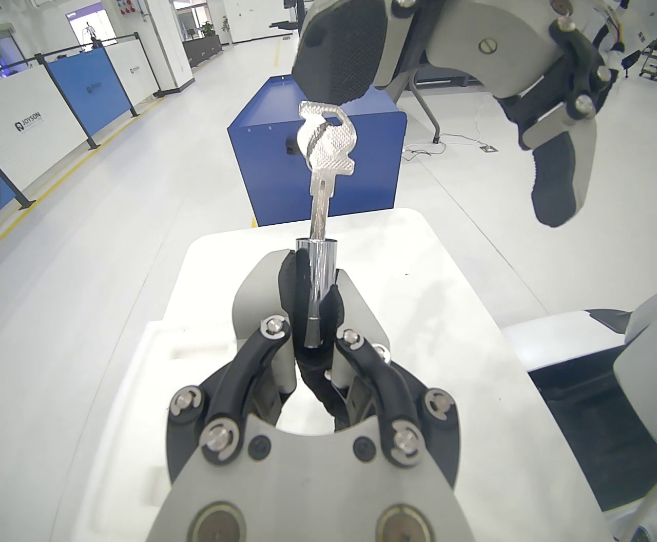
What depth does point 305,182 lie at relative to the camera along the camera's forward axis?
63.0 cm

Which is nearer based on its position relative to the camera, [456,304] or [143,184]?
[456,304]

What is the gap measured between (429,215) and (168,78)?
593.7 centimetres

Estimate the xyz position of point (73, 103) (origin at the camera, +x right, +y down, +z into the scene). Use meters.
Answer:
(-3.152, -2.246, 2.886)

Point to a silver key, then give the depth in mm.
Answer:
(326,144), 112 mm

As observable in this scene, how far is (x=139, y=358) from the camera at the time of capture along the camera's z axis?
385 mm

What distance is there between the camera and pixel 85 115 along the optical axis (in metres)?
3.103

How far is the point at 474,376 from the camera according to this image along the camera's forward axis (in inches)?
13.80

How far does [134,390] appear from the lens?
352 mm

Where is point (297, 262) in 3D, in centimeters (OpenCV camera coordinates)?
(-0.8, -0.6, 11.4)

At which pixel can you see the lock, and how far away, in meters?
(321, 267), 0.109 meters

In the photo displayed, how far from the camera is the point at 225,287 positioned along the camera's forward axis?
1.701 ft

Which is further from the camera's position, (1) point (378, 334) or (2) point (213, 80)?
(2) point (213, 80)

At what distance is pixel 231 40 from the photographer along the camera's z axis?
18.812ft

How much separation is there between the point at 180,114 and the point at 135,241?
3205 mm

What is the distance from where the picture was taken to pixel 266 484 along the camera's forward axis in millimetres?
52

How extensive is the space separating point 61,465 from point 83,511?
987 millimetres

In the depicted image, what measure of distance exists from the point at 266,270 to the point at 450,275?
0.476 meters

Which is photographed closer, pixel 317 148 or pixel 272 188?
pixel 317 148
